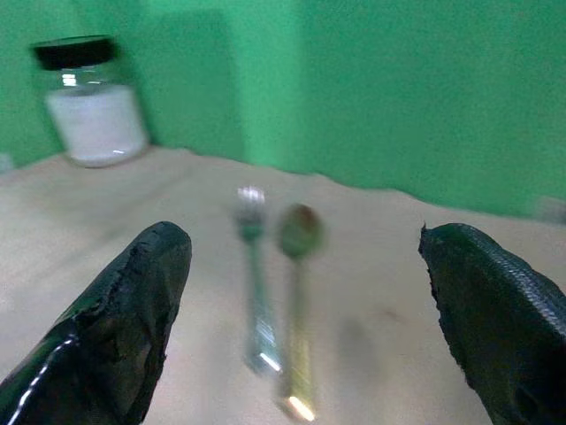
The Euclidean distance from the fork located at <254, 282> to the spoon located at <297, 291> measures 1.3 in.
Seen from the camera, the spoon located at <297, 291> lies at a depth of 10.1 in.
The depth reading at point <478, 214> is 12.0 in.
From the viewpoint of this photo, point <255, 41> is 13.8 in away.
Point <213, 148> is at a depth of 18.1 in.
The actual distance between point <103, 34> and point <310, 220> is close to 15.4 in.
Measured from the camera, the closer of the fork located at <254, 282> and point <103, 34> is the fork located at <254, 282>.
